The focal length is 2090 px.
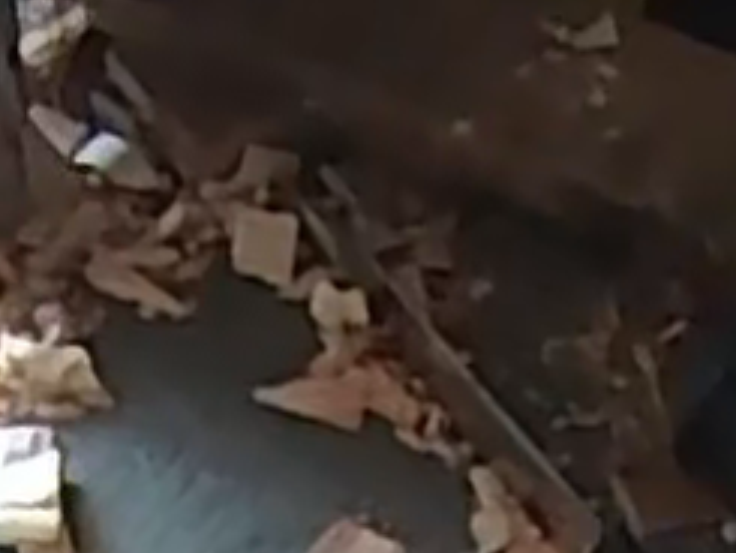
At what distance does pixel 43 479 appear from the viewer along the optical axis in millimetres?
667

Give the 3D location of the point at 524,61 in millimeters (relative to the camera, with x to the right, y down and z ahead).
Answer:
(54, -74, 717)

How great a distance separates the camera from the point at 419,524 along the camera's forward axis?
26.29 inches

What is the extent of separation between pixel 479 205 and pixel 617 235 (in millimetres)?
58

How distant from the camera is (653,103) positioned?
2.311 feet

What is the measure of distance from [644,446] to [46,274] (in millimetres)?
212

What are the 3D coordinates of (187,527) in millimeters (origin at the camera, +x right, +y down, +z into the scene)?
(-58, 80, 673)

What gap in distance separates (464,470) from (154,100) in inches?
7.11

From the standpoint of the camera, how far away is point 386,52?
71.3 centimetres

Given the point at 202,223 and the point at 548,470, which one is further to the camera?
the point at 202,223

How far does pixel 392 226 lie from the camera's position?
74.8 centimetres

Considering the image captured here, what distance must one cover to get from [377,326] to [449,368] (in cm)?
2.9

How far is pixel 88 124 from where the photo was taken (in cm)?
76.0

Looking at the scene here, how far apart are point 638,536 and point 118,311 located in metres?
0.196

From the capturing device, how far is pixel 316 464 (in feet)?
2.241

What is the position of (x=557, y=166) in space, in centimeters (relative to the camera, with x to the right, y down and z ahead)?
(6.3, -3.6, 68.8)

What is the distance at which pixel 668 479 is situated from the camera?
2.202 ft

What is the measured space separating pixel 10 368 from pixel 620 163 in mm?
213

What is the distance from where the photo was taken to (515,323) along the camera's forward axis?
0.761 metres
